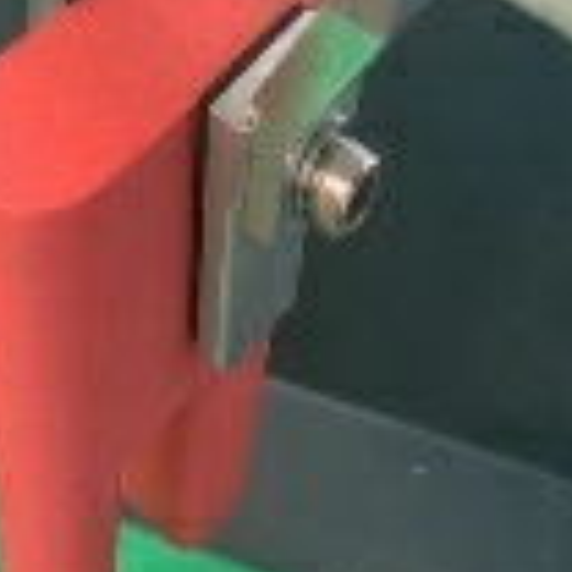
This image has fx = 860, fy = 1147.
From the lens, pixel column 547, row 57 is about 325 mm away.
As for pixel column 442, row 63 and pixel column 371, row 8, the farther away is pixel column 442, row 63.
From the lens, pixel column 541, row 255 is about 359 mm away.
The depth of pixel column 536, row 437 is 397 mm.
Measured from the camera, pixel column 431, row 349 is 384 mm away.
